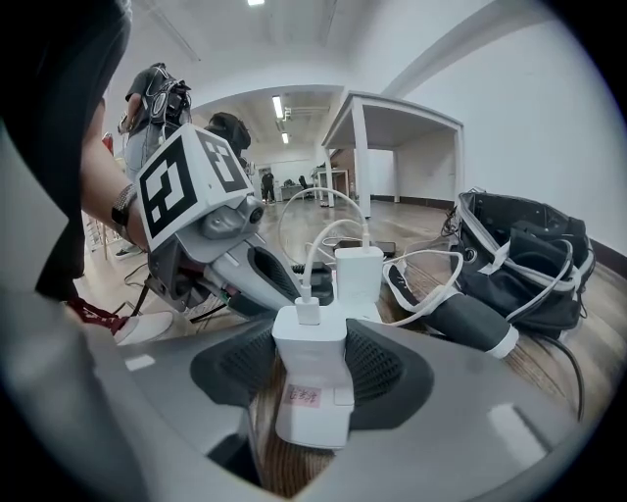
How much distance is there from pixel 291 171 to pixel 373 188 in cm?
388.5

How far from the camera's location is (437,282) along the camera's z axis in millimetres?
222

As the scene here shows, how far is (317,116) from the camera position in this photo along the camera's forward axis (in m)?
3.89

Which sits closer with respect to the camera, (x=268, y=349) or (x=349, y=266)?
(x=268, y=349)

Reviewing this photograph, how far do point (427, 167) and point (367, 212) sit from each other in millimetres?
1075

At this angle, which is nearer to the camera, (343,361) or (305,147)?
(343,361)

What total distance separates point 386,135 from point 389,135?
28 mm

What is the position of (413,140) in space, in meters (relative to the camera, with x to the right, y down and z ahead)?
(1.090, -1.167, 1.192)

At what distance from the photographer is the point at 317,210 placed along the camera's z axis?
4.919 ft

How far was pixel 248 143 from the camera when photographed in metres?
1.30

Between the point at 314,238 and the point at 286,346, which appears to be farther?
the point at 314,238

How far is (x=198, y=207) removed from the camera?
2.67 inches

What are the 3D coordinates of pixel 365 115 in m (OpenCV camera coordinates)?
(0.353, -0.887, 0.748)

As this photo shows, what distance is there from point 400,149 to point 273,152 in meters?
5.00

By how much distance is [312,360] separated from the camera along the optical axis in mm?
88

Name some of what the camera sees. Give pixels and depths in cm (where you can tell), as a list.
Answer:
- white charger (314, 387)
- tall white adapter (358, 276): 15.5 cm
- black bag (523, 256)

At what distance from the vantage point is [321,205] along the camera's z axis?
72.92 inches

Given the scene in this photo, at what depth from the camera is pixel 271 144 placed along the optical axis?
4851mm
